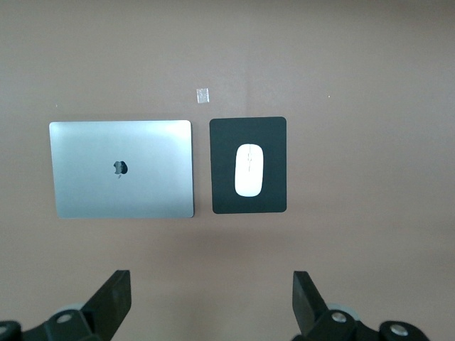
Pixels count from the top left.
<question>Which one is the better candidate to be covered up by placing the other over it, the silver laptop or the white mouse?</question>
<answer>The white mouse.</answer>
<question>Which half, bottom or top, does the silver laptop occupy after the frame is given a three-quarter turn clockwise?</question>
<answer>Bottom.</answer>
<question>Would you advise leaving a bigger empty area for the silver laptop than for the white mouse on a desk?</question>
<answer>Yes.</answer>
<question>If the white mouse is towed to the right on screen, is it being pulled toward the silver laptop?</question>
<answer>No.</answer>
